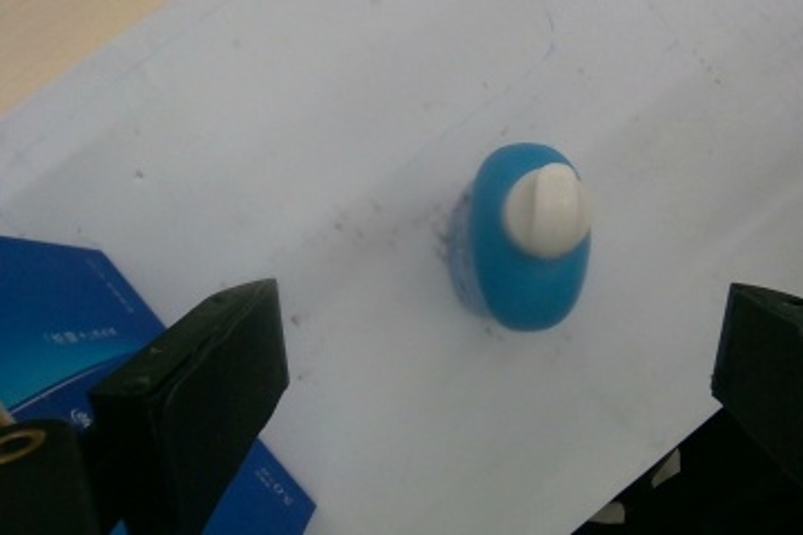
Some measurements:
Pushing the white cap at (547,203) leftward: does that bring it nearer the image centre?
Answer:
yes
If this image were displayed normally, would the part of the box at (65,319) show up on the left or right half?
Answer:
left
